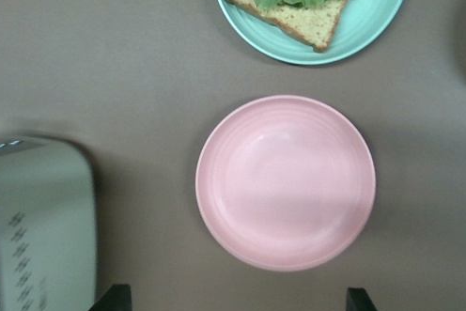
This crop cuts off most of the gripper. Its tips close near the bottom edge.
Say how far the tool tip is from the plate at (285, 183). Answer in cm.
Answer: approx 26.7cm
